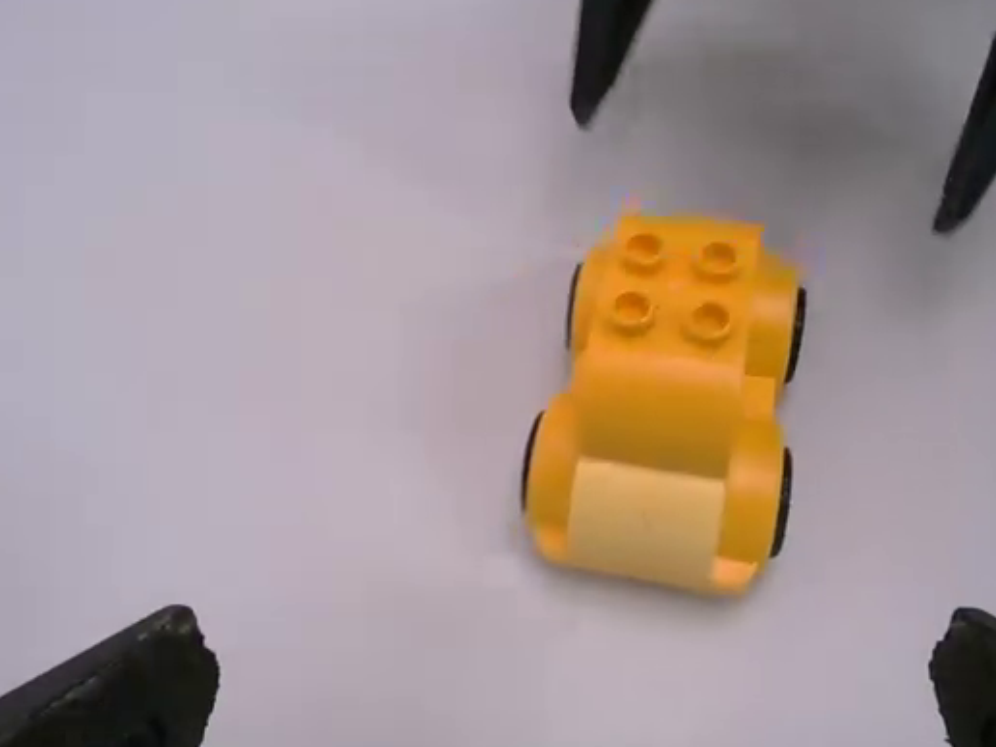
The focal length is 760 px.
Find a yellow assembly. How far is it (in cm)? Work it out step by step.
Location: (657, 466)
Edge pixels: (644, 578), (689, 218)
Size in pixels = sqrt((689 - 644)^2 + (578 - 218)^2) = 363 px
True size ≈ 8.0 cm
Depth = focal length * true size / size in pixels = 760 * 8.0 / 363 = 16.7 cm
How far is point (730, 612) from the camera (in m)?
0.178
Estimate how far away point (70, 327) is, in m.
0.240
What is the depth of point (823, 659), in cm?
17.2
